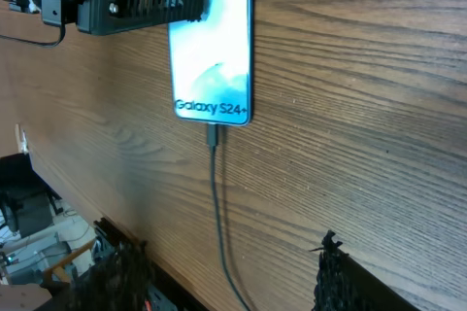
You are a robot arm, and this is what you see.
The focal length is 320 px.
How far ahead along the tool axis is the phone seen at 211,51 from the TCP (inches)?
8.2 inches forward.
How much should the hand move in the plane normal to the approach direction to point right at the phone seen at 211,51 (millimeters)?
It's 22 millimeters to the left and 33 millimeters up.
